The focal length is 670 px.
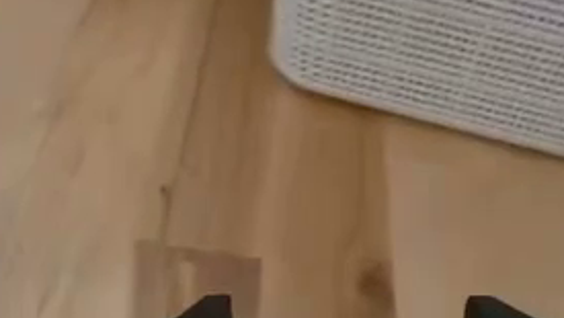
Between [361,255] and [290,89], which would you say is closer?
[361,255]

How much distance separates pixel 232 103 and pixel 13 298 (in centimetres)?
10.7

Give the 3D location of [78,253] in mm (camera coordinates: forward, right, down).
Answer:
(193, -59, 28)

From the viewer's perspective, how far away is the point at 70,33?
0.854 ft

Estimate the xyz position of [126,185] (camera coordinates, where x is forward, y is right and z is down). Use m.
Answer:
(0.214, -0.050, 0.009)

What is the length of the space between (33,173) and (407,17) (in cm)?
13.6

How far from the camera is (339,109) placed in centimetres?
25.8

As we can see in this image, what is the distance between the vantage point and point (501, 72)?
0.24 meters

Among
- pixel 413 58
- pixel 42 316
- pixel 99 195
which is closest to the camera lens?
pixel 42 316

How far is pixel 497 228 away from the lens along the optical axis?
0.23 meters

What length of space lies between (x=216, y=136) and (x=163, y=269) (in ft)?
0.20

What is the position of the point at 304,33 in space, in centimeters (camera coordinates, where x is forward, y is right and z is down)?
(24.7, 0.8, -4.5)

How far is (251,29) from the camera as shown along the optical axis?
0.28m

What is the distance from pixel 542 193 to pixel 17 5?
215mm

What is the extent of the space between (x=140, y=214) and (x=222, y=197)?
27mm

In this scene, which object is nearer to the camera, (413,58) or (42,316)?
(42,316)

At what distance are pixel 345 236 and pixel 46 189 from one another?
96 mm

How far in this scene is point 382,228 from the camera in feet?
0.72

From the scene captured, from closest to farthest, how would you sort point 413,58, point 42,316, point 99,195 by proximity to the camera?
point 42,316 < point 99,195 < point 413,58

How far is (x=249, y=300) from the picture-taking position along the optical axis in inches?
7.57

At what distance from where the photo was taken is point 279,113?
0.25 metres

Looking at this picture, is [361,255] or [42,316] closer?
[42,316]

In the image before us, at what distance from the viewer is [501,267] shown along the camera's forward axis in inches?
8.58
